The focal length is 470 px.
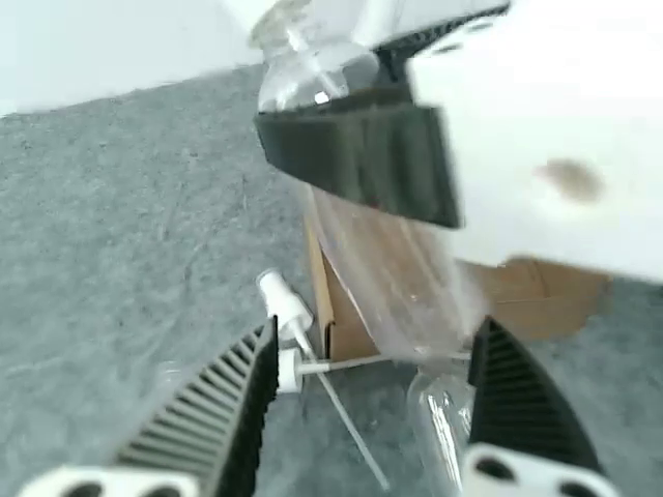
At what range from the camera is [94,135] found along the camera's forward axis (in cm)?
43.6

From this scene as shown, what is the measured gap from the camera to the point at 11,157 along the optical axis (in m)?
0.423

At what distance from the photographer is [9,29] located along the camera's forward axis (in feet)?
1.409

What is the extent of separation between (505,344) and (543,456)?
0.036 m

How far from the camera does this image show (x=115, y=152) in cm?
42.2

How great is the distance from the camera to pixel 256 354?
10.8 centimetres

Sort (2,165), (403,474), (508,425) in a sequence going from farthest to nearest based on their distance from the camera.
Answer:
(2,165), (403,474), (508,425)

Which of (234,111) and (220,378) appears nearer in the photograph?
(220,378)

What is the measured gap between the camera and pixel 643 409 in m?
0.240

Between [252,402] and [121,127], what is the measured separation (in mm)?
415

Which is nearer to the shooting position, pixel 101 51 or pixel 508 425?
pixel 508 425

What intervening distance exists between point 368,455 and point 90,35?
18.05 inches

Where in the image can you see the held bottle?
[310,78]

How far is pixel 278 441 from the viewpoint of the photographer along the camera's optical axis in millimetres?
237

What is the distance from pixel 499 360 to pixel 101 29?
1.634 ft

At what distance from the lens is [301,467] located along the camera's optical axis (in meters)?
0.231

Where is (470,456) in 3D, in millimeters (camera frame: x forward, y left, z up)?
(76, -23, -33)

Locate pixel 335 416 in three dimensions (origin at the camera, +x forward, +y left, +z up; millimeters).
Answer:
(243, -2, -86)
